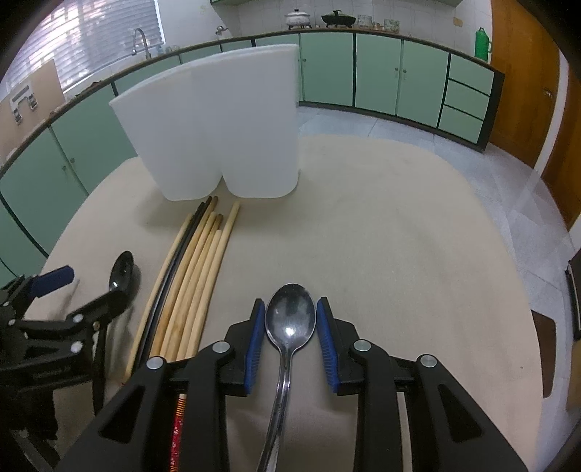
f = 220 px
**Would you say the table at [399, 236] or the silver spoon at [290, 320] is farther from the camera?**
The table.

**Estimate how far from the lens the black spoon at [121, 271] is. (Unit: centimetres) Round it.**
14 cm.

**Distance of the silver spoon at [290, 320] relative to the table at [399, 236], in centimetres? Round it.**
10 cm.

